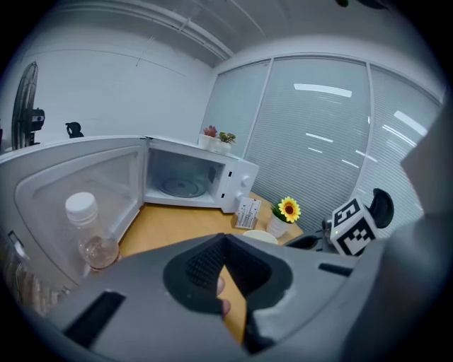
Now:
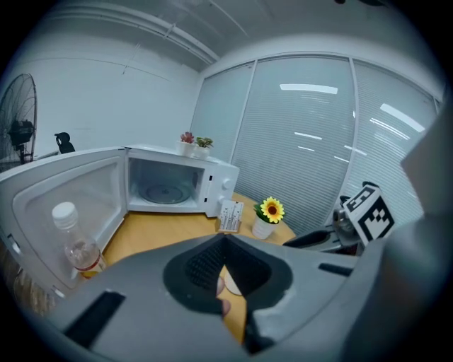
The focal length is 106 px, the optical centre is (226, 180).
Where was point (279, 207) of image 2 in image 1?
[296, 207]
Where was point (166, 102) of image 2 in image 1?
[179, 96]
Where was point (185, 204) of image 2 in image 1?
[202, 199]
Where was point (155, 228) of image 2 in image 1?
[172, 221]
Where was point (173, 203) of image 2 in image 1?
[189, 197]
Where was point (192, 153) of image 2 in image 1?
[214, 147]
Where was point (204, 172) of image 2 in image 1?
[224, 168]
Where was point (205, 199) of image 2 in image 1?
[222, 195]
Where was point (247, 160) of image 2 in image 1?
[260, 159]
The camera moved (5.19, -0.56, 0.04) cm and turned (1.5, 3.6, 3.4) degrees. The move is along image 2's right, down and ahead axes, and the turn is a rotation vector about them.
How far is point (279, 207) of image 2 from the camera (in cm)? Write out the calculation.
Match in image 1: (296, 207)
Lens distortion: too large to triangulate
Estimated depth ≈ 39.6 cm
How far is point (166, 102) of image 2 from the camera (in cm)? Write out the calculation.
Match in image 1: (179, 96)
Lens distortion: too large to triangulate
Estimated depth ≈ 148.0 cm
